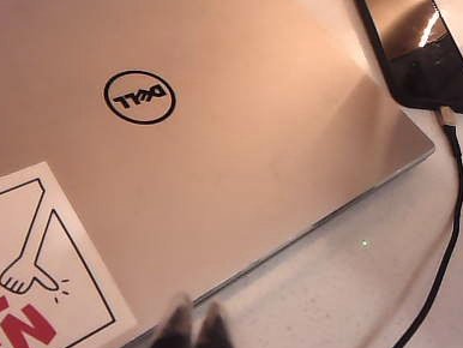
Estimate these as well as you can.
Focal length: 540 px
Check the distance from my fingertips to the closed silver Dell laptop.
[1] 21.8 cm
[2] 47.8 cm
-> [1]
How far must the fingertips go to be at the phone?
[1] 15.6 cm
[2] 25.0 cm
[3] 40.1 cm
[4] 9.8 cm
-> [3]
